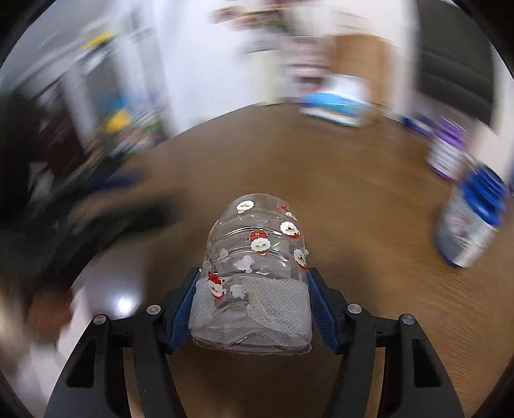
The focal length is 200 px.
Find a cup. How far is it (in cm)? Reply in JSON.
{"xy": [257, 257], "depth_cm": 9.4}
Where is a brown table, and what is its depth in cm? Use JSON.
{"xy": [353, 199], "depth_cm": 20.1}
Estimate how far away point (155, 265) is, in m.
0.166
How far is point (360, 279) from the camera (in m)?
0.135
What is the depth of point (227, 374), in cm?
9.8
